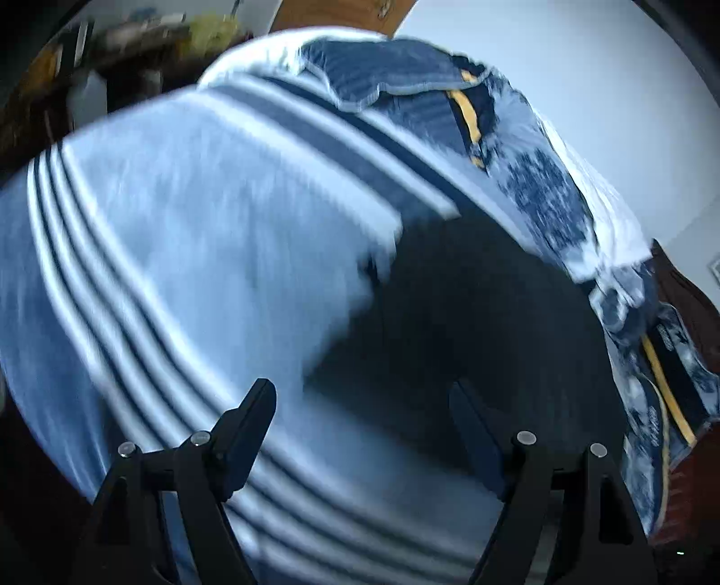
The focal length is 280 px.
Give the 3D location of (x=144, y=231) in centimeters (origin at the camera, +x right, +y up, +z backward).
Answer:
(-21.8, 7.8, -20.8)

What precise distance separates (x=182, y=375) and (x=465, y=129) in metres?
0.84

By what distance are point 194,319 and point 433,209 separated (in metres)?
0.40

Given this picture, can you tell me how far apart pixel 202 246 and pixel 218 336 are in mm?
95

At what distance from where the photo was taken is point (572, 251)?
2.063 feet

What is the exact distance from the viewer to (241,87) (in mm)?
435

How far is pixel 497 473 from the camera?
0.07 metres

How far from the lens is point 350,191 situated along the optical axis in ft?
1.21

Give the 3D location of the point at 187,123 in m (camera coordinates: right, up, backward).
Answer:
(-0.276, 0.298, -0.303)

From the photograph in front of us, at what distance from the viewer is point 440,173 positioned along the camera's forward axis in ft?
1.77

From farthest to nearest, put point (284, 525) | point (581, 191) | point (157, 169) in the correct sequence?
1. point (581, 191)
2. point (157, 169)
3. point (284, 525)

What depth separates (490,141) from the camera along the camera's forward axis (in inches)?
26.01

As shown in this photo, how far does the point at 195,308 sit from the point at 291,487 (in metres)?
0.17

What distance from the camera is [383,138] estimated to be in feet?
1.70

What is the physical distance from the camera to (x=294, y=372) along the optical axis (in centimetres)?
22.0

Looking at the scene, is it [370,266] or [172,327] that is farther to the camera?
[370,266]

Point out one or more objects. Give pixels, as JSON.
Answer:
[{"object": "black garment", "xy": [486, 324]}]
